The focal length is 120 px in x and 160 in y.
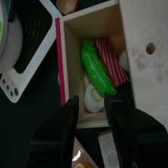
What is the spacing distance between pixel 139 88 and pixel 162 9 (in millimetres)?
59

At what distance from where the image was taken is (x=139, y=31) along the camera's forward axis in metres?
0.11

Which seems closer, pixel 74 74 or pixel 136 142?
pixel 136 142

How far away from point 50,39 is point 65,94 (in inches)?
4.96

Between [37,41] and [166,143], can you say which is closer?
[166,143]

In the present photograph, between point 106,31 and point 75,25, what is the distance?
55mm

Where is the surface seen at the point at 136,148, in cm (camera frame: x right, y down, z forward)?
(3.3, 3.0, 7.2)

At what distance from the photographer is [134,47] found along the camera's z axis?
11.3cm

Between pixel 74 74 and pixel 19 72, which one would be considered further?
pixel 19 72

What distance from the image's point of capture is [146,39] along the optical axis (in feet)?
0.36

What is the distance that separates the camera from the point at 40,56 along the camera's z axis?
23.5cm

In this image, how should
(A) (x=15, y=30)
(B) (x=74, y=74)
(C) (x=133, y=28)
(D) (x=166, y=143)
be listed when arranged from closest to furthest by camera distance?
(D) (x=166, y=143) → (C) (x=133, y=28) → (B) (x=74, y=74) → (A) (x=15, y=30)

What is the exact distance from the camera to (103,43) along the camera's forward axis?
0.629 ft

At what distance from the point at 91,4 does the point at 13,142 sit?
0.29 meters

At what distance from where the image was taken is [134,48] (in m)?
0.11

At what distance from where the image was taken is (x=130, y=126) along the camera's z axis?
0.08 meters

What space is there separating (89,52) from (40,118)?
15.9 cm

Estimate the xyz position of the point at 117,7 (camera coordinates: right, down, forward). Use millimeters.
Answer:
(38, -66, 136)

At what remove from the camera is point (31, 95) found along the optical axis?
268mm

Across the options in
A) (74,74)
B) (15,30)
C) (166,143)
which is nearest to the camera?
(166,143)

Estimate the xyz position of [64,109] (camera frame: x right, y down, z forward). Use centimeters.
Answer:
(-1.7, 1.7, 10.6)

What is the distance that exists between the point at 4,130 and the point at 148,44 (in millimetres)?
329

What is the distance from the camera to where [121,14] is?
11.7 cm
